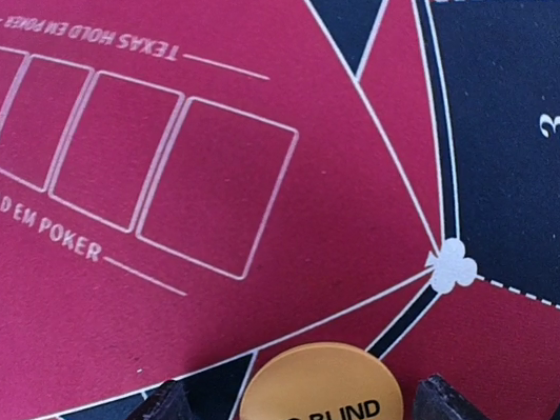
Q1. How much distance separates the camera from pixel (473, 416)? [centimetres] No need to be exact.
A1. 6 centimeters

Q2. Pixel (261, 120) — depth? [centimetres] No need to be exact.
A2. 10 centimeters

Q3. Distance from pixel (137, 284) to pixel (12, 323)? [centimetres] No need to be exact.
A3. 6 centimeters

